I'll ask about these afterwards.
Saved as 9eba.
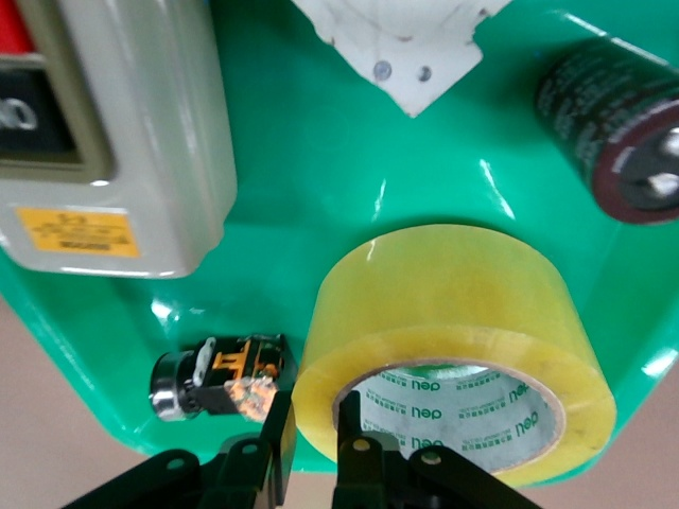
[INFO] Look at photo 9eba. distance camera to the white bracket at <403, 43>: 0.085 m
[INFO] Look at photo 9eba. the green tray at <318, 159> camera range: 0.139 m
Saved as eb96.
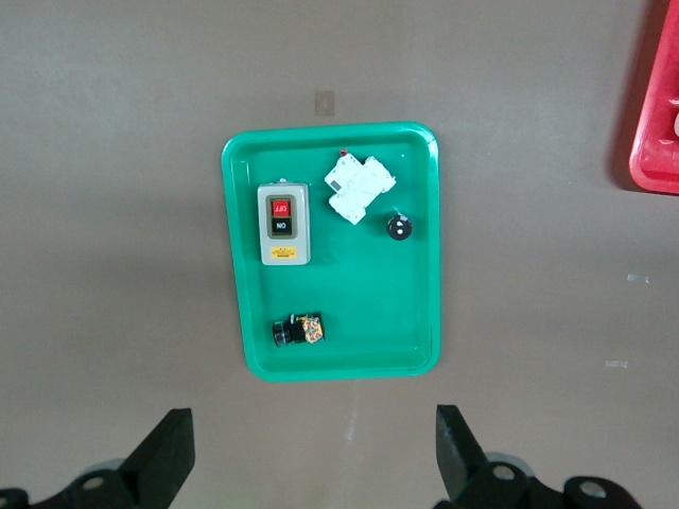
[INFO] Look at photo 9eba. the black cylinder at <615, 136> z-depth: 0.083 m
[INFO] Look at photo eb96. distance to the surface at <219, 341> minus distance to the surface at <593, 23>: 0.112 m
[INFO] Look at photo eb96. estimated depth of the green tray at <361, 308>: 0.561 m
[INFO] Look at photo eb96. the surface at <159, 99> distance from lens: 0.500 m
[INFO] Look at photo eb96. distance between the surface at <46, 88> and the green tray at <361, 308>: 0.481 m
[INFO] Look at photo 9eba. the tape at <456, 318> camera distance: 0.117 m
